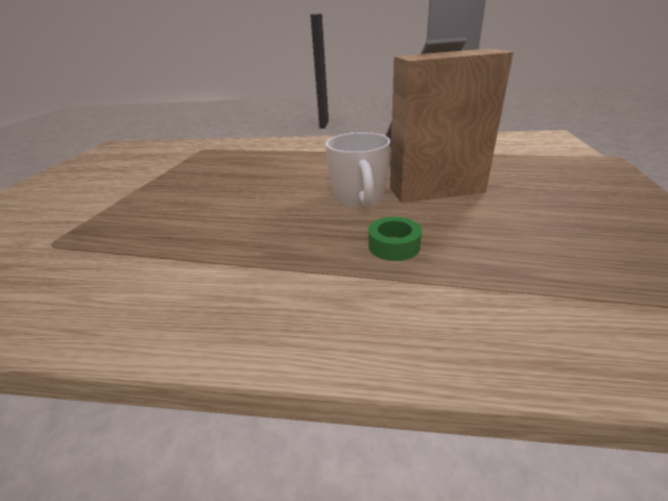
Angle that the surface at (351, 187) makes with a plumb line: 7°
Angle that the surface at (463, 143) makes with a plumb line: 0°
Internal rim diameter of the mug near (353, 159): 2.7 in
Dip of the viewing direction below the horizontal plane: 34°
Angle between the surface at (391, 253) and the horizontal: 90°
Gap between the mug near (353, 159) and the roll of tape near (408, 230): 1.0 in
